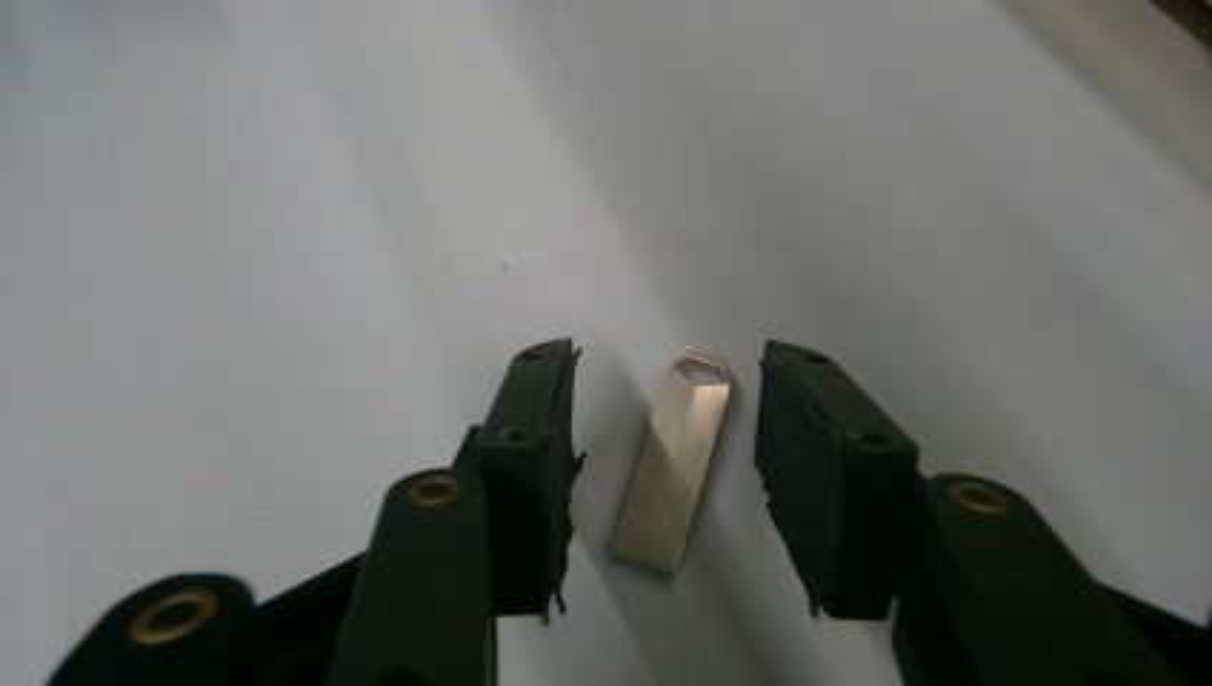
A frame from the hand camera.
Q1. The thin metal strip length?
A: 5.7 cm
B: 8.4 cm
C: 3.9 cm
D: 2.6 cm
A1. C

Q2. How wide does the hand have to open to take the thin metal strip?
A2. 1.2 cm

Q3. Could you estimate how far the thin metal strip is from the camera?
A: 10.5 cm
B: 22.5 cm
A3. A

